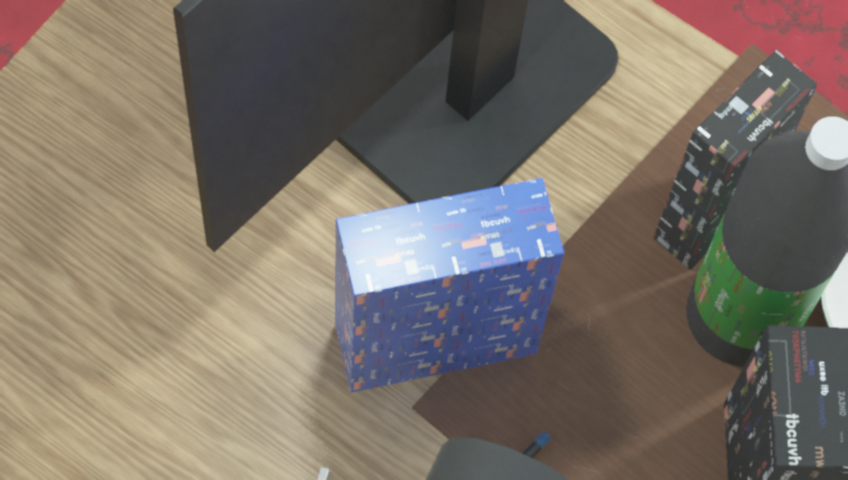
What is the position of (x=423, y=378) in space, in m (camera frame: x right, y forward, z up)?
(0.000, 1.547, -0.105)

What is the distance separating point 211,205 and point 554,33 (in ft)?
1.32

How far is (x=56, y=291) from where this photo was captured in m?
1.56

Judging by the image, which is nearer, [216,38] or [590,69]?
[216,38]

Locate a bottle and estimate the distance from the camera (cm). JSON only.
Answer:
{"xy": [774, 242], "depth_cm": 135.2}

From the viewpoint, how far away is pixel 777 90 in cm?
143.7

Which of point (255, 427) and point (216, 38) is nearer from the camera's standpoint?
point (216, 38)

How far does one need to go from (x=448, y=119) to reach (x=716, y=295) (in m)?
0.28

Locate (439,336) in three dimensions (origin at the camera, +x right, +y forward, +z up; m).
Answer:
(0.011, 1.466, -0.069)

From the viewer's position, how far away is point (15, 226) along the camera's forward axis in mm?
1581

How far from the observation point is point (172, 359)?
1544 mm

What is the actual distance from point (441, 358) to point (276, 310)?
0.14 m

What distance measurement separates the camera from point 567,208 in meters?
1.61

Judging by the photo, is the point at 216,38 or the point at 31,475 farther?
the point at 31,475

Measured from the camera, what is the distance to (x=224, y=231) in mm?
1432

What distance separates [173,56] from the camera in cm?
164.5

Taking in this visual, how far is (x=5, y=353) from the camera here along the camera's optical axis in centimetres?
154.0

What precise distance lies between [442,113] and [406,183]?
0.224ft
